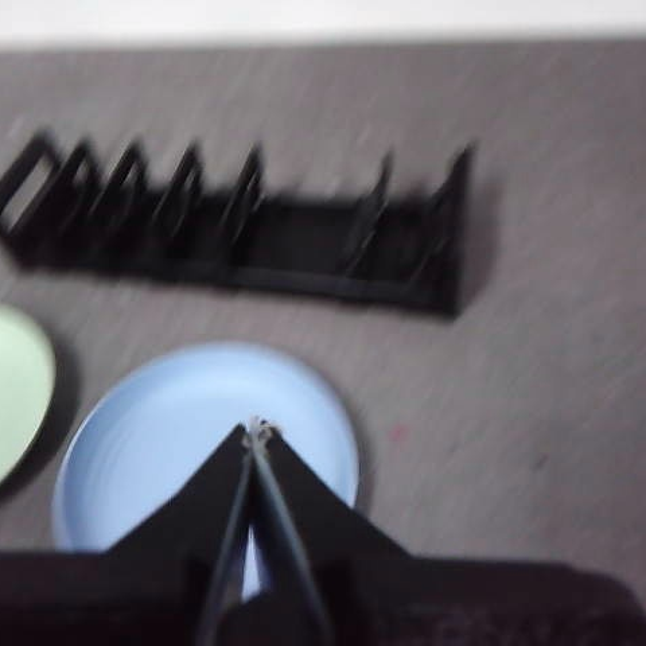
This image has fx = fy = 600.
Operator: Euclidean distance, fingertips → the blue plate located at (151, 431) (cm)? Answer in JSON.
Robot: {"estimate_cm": 33.3}
